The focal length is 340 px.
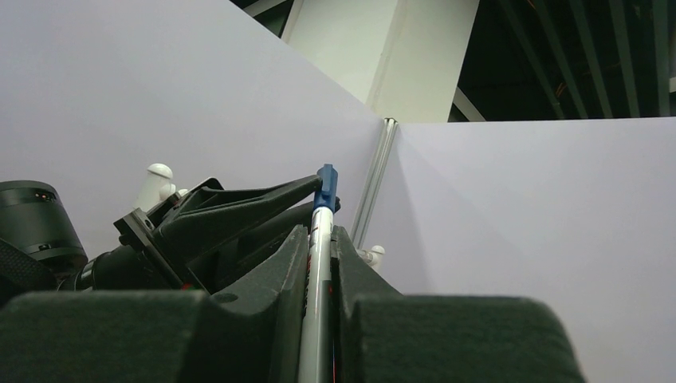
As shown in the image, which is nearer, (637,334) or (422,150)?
(637,334)

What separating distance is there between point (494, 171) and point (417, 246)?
0.24 meters

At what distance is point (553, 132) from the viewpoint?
68.7 centimetres

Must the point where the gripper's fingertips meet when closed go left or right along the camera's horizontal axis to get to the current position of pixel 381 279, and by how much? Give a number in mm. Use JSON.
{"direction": "right", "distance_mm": 18}

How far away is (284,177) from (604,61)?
7.914 feet

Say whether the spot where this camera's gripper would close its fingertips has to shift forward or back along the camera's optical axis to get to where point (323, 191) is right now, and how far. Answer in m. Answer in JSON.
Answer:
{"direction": "forward", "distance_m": 0.021}

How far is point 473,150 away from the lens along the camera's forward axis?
0.79 metres

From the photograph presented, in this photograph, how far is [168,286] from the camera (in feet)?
0.55

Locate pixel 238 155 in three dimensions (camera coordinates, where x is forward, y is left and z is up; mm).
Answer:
(685, 192, 67)

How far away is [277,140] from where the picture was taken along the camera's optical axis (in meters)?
0.74

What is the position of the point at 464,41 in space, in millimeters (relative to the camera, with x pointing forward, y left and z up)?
(1631, -620, 707)

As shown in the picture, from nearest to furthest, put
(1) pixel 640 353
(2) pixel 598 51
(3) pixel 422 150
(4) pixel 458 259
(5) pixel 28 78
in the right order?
(5) pixel 28 78
(1) pixel 640 353
(4) pixel 458 259
(3) pixel 422 150
(2) pixel 598 51

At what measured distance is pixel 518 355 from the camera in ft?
0.10

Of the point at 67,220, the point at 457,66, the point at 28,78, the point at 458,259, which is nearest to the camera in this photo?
the point at 67,220

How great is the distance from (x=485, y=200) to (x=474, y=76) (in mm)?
2117

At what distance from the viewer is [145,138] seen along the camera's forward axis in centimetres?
57.6

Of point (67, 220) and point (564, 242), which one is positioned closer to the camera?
point (67, 220)

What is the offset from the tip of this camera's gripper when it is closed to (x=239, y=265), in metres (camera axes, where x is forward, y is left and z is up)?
(0.028, 0.043, -0.020)

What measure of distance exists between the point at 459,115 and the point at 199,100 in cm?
226.6

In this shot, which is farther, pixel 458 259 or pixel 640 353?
pixel 458 259

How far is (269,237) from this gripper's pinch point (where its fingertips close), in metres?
0.04

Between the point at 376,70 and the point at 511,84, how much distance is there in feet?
5.77

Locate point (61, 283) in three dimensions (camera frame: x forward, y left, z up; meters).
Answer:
(0.204, 0.164, -0.056)

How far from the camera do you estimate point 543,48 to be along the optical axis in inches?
85.45

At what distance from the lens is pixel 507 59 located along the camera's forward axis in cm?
232.2

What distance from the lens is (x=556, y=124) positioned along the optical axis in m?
0.69

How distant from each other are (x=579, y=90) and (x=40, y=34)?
290.1 centimetres
